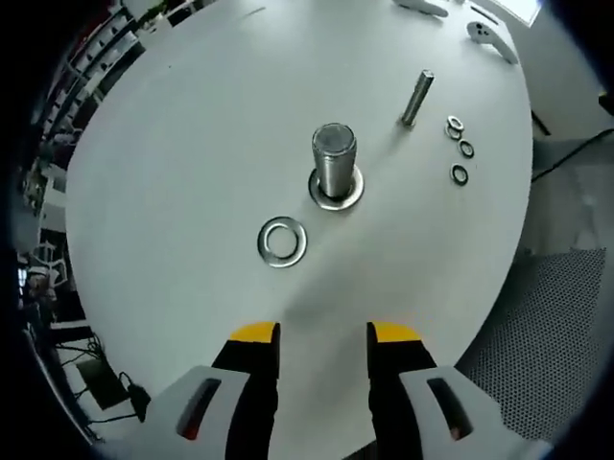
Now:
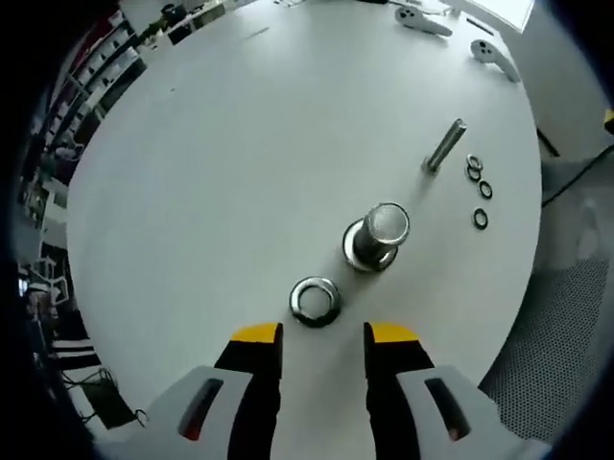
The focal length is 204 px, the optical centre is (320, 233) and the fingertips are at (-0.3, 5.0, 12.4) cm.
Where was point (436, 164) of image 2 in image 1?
[411, 119]
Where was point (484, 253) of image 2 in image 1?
[462, 210]
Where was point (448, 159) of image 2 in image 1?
[426, 118]
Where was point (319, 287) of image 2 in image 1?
[287, 229]
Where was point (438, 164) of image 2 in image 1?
[413, 118]
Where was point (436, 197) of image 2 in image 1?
[411, 151]
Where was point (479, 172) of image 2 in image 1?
[460, 133]
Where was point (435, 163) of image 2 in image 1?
[409, 118]
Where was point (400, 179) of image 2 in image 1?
[376, 136]
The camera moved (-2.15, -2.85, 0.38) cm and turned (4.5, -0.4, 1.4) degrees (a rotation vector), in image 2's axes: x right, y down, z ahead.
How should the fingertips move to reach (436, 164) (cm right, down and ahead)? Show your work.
Same point in image 1: (411, 119)
Lens distortion: too large to triangulate
Depth ≈ 13.9 cm
Right of the camera ≈ 9.5 cm
Down from the camera ≈ -5.6 cm
Offset = (right, down, depth) - fingertips = (9.5, -5.6, 13.9) - (-0.3, 5.0, 12.4) = (9.8, -10.6, 1.5) cm
Between the fingers? no
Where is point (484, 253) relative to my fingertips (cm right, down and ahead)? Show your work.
Same point in image 1: (462, 210)
Lens distortion: too large to triangulate
Depth ≈ 13.1 cm
Right of the camera ≈ 13.9 cm
Down from the camera ≈ 1.7 cm
Offset = (right, down, depth) - fingertips = (13.9, 1.7, 13.1) - (-0.3, 5.0, 12.4) = (14.2, -3.3, 0.7) cm
Between the fingers? no
